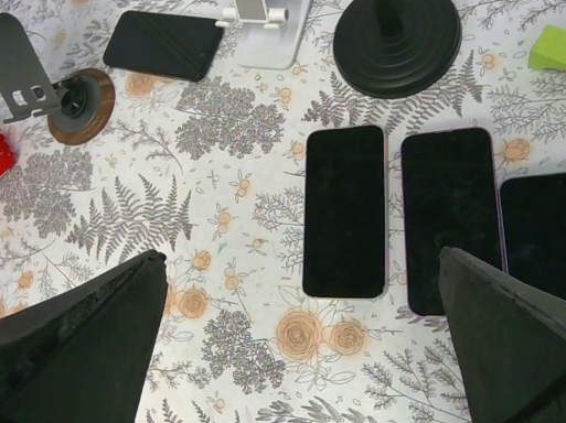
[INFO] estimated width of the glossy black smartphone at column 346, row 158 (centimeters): 6.9
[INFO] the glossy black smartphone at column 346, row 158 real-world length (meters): 0.143
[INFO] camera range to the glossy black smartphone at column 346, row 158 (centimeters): 40.7
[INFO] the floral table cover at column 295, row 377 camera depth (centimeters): 38.8
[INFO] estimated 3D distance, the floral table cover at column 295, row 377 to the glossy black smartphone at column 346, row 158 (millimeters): 187
